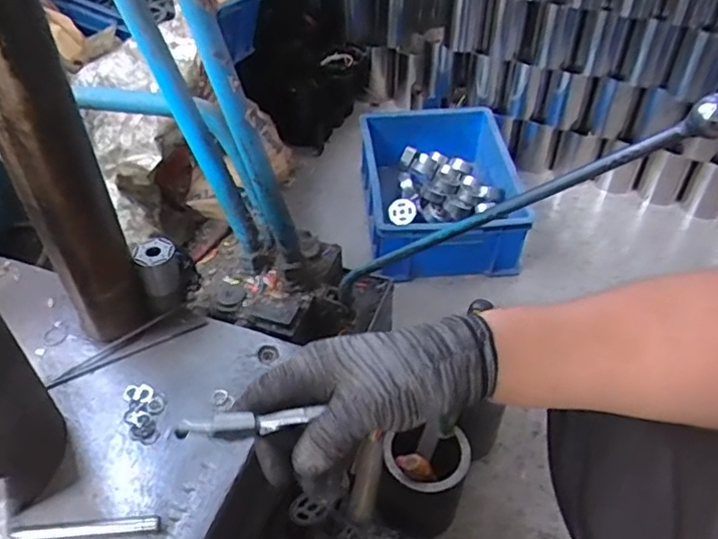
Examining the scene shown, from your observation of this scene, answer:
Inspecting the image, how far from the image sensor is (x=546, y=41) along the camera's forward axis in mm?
1345

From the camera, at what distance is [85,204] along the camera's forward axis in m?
0.490

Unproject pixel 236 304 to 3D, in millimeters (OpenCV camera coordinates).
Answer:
(-144, 41, 728)

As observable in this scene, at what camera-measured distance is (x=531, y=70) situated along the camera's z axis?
1.369 meters

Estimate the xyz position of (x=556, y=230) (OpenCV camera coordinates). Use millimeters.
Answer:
(415, -82, 1358)

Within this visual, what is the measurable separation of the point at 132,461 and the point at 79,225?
0.195 metres

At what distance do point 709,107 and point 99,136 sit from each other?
2.197 feet

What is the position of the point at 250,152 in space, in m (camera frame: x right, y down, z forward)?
(-0.110, -0.119, 0.629)

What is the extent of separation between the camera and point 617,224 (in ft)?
4.600

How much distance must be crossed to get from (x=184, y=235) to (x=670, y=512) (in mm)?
612

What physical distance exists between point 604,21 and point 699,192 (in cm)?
39.1

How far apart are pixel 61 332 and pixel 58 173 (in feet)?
0.647

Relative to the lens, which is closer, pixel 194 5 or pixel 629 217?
pixel 194 5

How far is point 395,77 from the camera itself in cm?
173.3

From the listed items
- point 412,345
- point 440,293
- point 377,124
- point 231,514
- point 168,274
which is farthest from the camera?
point 377,124

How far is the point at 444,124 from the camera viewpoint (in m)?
1.494

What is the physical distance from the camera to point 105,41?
2.612 ft

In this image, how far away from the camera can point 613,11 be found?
4.071ft

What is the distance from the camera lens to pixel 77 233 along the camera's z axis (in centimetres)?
49.7

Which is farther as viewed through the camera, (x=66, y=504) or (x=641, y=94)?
(x=641, y=94)

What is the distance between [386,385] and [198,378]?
9.40 inches

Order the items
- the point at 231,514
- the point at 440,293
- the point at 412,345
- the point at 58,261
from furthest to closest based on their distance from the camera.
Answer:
the point at 440,293
the point at 231,514
the point at 58,261
the point at 412,345

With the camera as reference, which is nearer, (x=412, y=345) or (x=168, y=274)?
(x=412, y=345)
